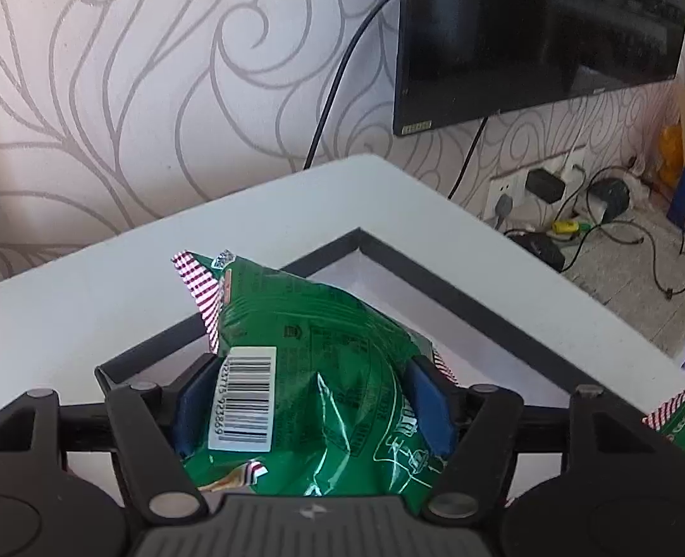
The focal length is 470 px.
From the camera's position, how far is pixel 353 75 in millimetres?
519

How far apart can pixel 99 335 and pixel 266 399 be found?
0.654 feet

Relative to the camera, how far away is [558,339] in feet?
0.91

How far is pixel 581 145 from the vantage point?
0.92 meters

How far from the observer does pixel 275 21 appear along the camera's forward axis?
0.43 metres

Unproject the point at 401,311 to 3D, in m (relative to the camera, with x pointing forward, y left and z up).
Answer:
(0.284, -0.035, -0.020)

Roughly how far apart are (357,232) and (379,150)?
1.166 ft

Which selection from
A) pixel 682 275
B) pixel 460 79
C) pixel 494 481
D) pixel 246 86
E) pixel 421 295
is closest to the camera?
pixel 494 481

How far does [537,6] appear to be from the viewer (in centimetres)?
50.0

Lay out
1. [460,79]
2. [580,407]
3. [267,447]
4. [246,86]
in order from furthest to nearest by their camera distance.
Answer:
[460,79], [246,86], [267,447], [580,407]

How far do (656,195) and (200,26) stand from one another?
4.089 feet

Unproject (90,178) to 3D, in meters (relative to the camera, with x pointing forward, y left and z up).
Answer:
(0.416, 0.249, 0.098)

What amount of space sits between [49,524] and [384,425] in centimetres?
9.1

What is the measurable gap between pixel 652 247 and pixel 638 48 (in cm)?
46.1

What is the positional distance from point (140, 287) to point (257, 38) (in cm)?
28.4

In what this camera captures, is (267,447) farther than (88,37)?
No

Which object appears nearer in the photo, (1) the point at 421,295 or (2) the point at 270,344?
(2) the point at 270,344

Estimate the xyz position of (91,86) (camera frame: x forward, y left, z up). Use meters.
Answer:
(0.364, 0.228, 0.175)

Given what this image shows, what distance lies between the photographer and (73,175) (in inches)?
15.85

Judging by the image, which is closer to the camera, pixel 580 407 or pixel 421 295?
pixel 580 407

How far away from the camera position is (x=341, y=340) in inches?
5.47

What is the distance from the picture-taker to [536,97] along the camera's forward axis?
0.60m

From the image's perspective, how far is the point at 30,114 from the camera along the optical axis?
34.4 cm
